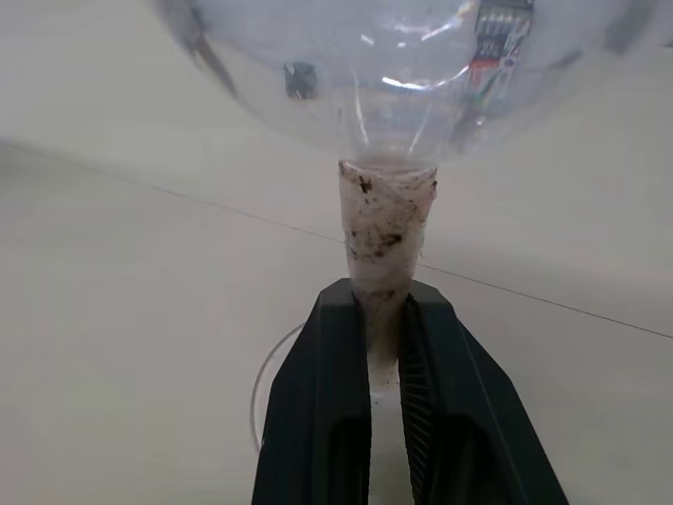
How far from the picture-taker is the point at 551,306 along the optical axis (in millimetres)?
143

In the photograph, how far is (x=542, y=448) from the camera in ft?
0.198

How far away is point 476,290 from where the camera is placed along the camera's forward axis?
147 millimetres

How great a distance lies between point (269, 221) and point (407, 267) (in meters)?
0.109

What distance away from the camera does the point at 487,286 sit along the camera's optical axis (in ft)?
0.490

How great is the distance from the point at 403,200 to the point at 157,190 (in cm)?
15.7

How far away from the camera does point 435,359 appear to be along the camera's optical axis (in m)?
0.068

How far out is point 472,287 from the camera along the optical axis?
14.8 cm

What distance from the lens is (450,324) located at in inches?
2.98

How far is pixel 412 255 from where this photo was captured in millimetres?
73

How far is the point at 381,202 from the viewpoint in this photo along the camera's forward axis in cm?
6.6

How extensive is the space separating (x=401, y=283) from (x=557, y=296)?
0.329 feet

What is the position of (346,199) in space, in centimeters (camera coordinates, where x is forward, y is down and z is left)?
(7.0, -0.9, -0.3)

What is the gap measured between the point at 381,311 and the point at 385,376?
0.072 feet

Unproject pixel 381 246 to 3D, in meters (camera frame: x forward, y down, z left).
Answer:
(0.070, -0.001, -0.009)

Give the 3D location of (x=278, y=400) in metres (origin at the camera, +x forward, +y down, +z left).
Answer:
(0.065, 0.023, 0.008)

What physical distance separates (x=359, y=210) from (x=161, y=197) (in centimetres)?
14.6

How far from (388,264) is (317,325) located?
17mm
